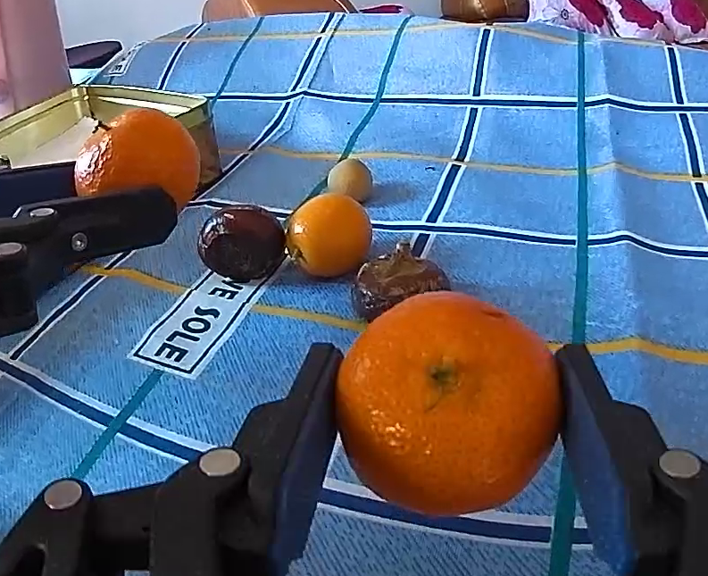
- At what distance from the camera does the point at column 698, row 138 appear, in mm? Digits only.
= 304
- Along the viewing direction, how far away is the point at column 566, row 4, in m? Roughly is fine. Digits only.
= 2.05
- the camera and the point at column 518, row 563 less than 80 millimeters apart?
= nope
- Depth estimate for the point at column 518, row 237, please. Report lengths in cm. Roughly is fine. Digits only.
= 26
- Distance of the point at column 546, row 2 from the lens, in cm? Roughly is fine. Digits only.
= 210
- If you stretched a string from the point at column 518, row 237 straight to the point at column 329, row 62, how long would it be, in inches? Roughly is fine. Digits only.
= 10
